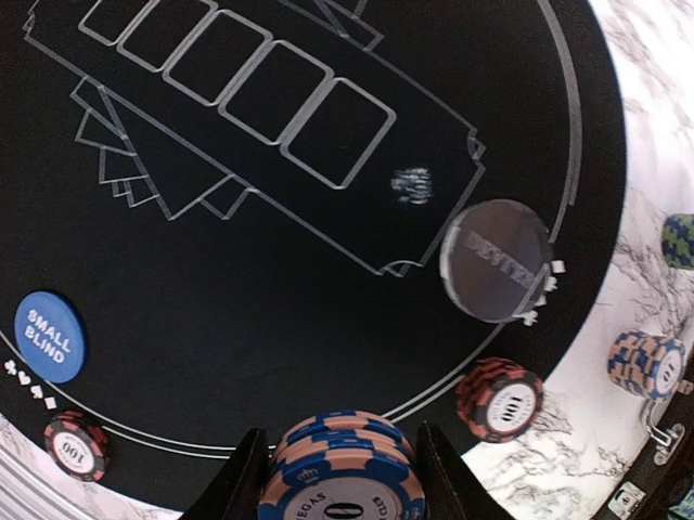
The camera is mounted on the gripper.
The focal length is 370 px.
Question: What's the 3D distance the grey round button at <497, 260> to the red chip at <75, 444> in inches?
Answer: 9.3 inches

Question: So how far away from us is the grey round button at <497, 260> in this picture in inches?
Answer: 6.6 inches

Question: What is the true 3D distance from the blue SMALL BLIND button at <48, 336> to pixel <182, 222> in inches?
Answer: 3.8 inches

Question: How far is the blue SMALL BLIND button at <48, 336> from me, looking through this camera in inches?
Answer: 5.9 inches

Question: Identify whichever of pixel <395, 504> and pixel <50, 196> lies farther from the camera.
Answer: pixel <50, 196>

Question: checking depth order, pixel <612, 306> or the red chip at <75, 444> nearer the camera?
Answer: the red chip at <75, 444>

